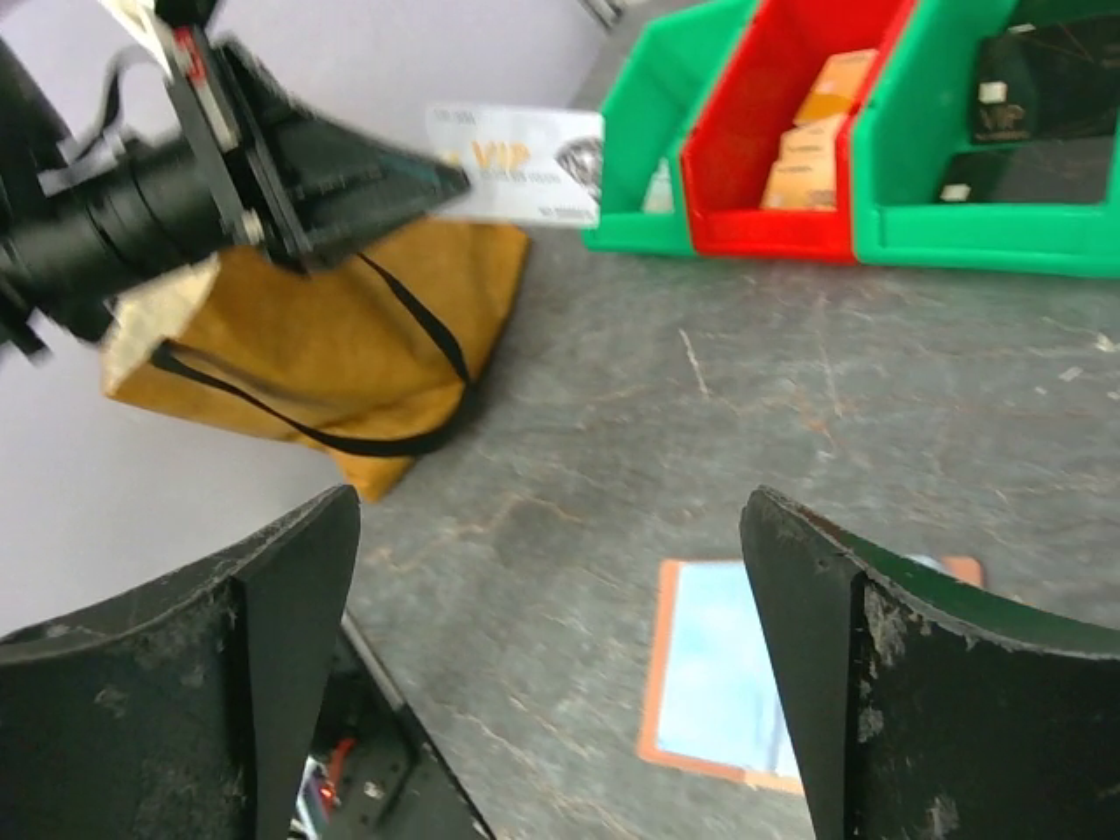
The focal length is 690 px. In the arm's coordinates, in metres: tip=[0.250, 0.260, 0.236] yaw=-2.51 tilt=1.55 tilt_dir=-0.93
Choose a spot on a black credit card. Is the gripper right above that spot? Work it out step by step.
Black credit card: at (1047, 170)
Going straight down, the gripper lands at: (899, 712)
Error right in the image ≈ 0.151 m
Error up in the image ≈ 0.224 m
Image right, in the arm's axes = (cos(yaw), sin(yaw)) = (cos(-2.51), sin(-2.51)) = (-0.807, -0.590)
Image up, in the arm's axes = (-sin(yaw), cos(yaw)) = (0.590, -0.807)
Move = error right · image right + error up · image up = 0.151 · (-0.807, -0.590) + 0.224 · (0.590, -0.807) = (0.010, -0.270) m
Goal = tip + move = (0.250, 0.260) + (0.010, -0.270) = (0.260, -0.010) m
Distance to move = √(0.010² + (-0.270)²) = 0.270 m
Lined up (within 0.02 m)? 0.270 ≥ 0.02, so no
